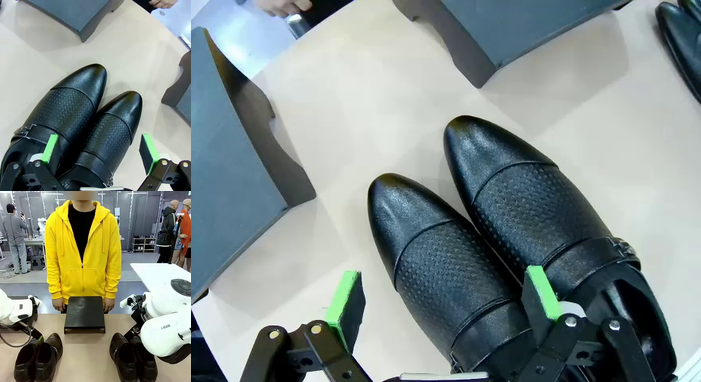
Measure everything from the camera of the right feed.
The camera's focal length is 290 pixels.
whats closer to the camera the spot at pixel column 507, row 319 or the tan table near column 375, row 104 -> The spot at pixel column 507, row 319.
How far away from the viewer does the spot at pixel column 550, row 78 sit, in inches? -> The camera is 10.3 inches from the spot at pixel column 550, row 78.
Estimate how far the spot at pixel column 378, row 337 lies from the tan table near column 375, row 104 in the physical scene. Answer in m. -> Close to 0.226 metres.
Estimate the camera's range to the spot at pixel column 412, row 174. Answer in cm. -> 26.1 centimetres, roughly.
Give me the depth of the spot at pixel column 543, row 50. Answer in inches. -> Maybe 10.5 inches.
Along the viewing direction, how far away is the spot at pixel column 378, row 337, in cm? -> The depth is 24.5 centimetres.
